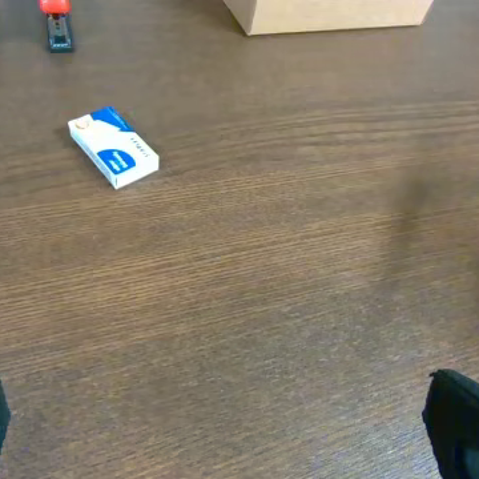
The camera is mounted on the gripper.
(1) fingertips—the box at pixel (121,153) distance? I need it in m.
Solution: 0.187
